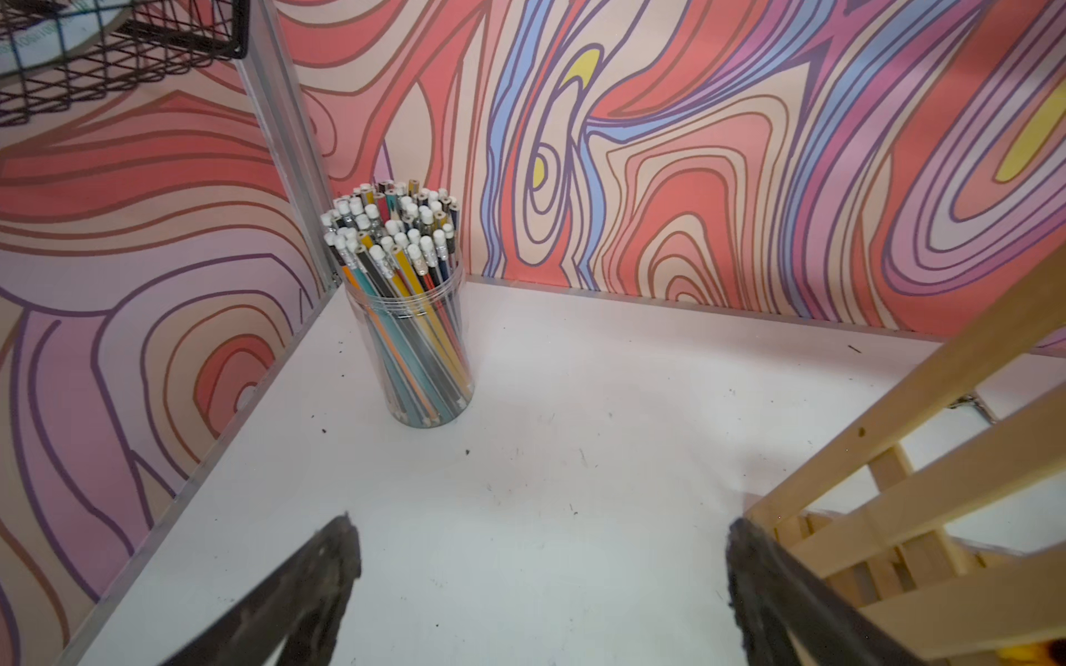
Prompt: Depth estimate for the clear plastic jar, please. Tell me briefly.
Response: 274mm or so.

